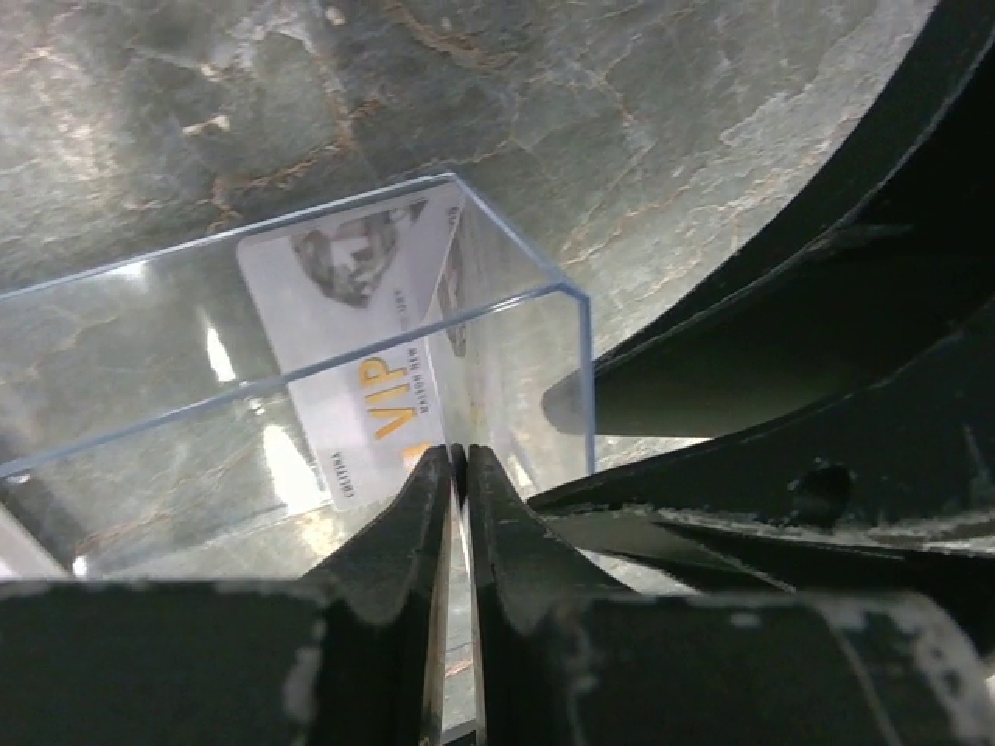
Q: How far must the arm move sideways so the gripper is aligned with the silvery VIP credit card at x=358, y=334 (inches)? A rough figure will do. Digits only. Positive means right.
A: -1
